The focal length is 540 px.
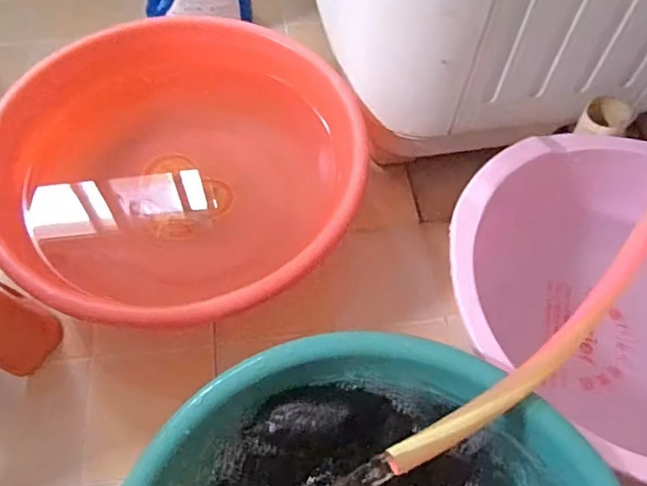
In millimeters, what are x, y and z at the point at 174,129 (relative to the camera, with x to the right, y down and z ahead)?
(-217, -165, 778)

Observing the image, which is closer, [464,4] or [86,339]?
[464,4]

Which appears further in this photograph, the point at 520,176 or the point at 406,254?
the point at 406,254

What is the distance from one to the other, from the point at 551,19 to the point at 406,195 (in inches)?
12.07

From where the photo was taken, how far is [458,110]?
0.669 meters

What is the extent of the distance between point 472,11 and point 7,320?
2.051 ft

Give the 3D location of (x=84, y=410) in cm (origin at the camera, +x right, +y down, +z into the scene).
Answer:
(-29.1, 20.4, 64.2)

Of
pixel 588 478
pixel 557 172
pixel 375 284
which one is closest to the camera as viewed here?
pixel 588 478

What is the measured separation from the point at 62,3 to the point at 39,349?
0.796 metres

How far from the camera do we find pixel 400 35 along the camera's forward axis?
62.1cm

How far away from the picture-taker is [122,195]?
72.8 cm

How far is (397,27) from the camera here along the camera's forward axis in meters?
0.618

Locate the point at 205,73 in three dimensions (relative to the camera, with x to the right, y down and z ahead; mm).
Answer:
(-169, -241, 767)

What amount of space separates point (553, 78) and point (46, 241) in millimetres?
649

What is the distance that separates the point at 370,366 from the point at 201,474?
17.9 centimetres

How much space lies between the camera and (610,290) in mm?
507

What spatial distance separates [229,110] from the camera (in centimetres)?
78.9

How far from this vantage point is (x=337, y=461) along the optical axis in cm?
48.7

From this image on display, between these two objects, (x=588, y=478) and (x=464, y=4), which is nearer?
(x=588, y=478)

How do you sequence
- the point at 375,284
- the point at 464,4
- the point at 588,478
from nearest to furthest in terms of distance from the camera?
the point at 588,478, the point at 464,4, the point at 375,284

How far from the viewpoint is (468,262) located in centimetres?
55.7

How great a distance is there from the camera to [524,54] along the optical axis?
2.010 feet

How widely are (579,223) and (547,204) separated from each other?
0.324 feet
